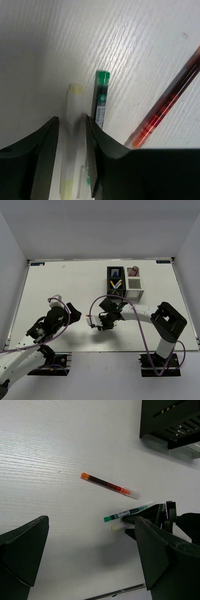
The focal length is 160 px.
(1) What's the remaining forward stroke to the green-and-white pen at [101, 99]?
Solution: 0.3 inches or so.
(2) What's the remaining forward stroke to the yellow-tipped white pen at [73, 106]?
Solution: 0.3 inches or so.
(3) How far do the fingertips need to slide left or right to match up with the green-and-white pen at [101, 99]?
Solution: Approximately 1.0 inches right.
